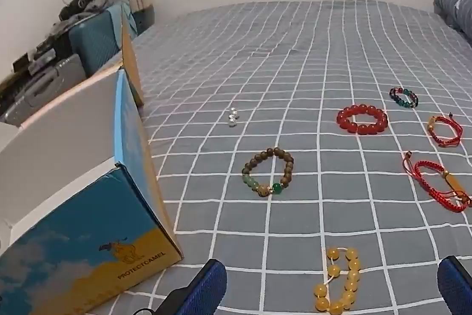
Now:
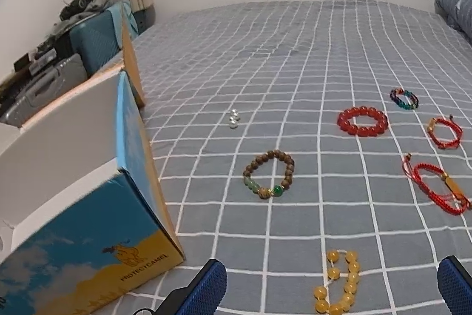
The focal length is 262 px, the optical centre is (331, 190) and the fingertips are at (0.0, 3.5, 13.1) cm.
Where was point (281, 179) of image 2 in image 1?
[280, 176]
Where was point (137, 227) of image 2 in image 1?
[135, 224]
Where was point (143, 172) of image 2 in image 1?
[142, 170]
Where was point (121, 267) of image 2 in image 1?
[118, 265]
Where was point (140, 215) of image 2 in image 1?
[137, 211]
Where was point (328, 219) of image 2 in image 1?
[328, 216]
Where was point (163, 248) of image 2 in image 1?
[161, 246]
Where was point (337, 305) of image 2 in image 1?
[338, 303]
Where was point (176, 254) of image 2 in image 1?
[174, 252]
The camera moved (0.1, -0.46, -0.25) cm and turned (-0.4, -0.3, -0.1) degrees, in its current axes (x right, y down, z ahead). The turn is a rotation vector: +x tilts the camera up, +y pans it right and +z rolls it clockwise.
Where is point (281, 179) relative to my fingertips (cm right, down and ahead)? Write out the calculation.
Same point in image 1: (280, 176)
Lens distortion: small
Corrected for the turn = (280, 176) rotated by (0.4, 0.3, 0.1) degrees = (281, 174)
Shift in y = 174 − 179 = -5 px, too small to triangulate
Depth ≈ 27.3 cm
Right of the camera = (x − centre x) × depth / focal length = (281 − 331) × 27.3 / 262 = -5.2 cm
Down from the camera = (y − centre y) × depth / focal length = (179 − 190) × 27.3 / 262 = -1.1 cm
From the fingertips = (right, down, depth) − fingertips = (-5.2, -1.1, 27.3) − (0.0, 3.5, 13.1) = (-5.2, -4.6, 14.2) cm
Between the fingers? no
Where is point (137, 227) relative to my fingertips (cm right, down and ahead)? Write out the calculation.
Same point in image 1: (135, 224)
Lens distortion: too large to triangulate
Depth ≈ 15.1 cm
Right of the camera ≈ -14.0 cm
Down from the camera ≈ 2.7 cm
From the fingertips = (right, down, depth) − fingertips = (-14.0, 2.7, 15.1) − (0.0, 3.5, 13.1) = (-14.0, -0.8, 2.0) cm
Between the fingers? no
